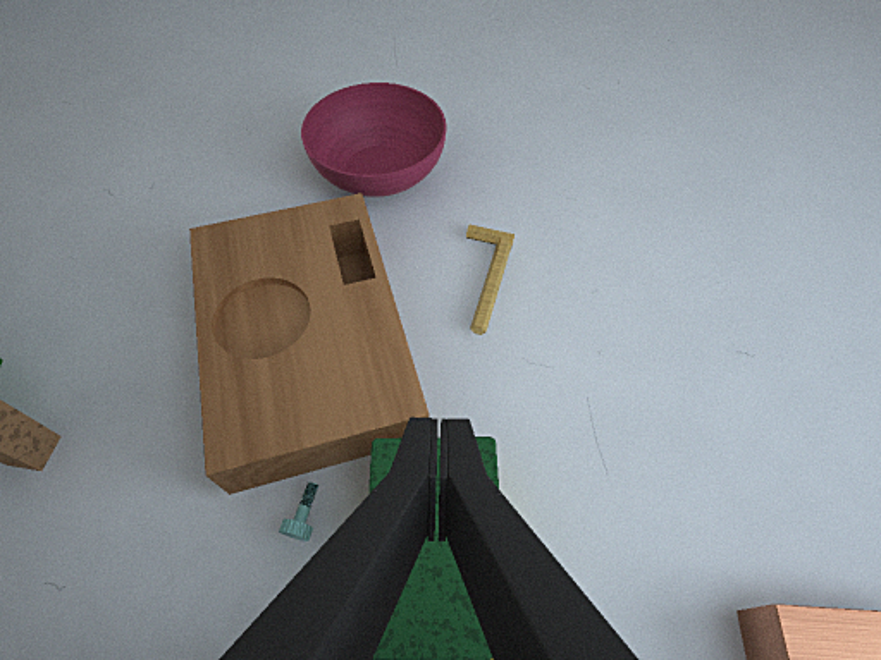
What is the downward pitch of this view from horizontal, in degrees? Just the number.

58

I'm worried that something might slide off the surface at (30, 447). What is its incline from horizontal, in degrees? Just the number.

90

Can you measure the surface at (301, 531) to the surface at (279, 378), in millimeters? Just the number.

71

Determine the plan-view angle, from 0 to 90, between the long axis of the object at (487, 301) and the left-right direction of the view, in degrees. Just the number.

73

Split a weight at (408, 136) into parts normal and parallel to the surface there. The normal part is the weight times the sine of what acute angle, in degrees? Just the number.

46

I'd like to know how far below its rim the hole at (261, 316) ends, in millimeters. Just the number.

6

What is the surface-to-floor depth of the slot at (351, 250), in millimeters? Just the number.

29

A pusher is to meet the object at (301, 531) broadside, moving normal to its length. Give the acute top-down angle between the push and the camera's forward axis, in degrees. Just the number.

76

